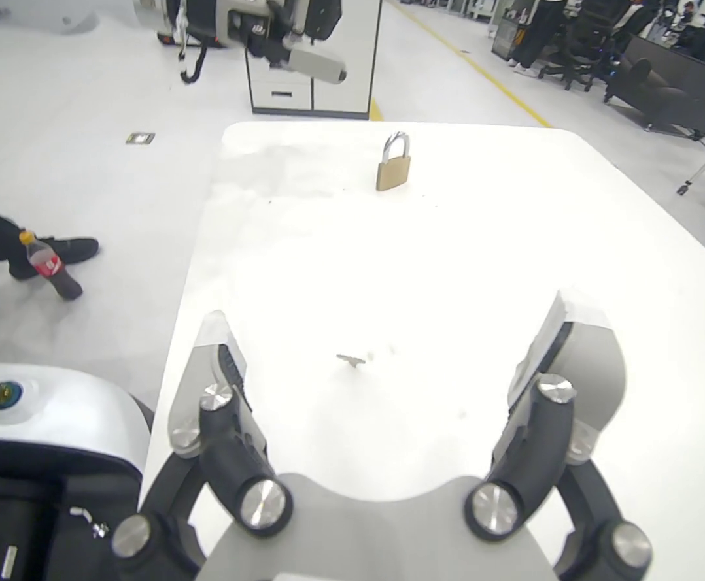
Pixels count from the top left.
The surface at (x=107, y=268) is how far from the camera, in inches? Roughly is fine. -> Around 43 in
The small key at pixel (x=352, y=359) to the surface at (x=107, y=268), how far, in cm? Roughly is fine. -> Around 122 cm
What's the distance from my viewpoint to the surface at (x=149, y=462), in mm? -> Around 181 mm
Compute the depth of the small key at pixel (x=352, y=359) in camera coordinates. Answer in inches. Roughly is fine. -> Around 9 in
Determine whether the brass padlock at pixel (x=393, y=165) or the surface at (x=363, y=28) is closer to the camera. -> The brass padlock at pixel (x=393, y=165)
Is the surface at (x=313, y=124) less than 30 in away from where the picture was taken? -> Yes
